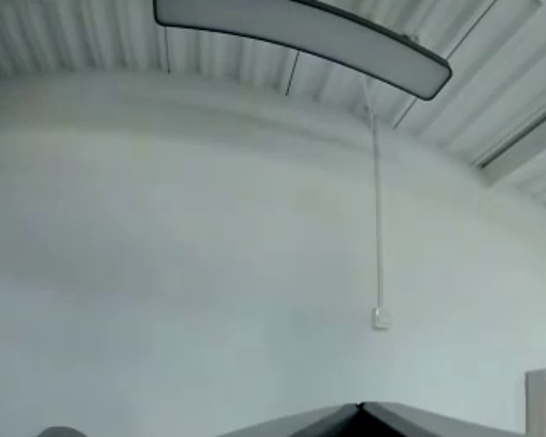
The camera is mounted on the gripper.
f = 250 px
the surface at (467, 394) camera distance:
78.5 centimetres
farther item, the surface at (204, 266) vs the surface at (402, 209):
the surface at (402, 209)
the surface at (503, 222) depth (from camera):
131.9 centimetres
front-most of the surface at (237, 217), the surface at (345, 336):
the surface at (345, 336)
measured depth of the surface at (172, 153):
118.6 centimetres
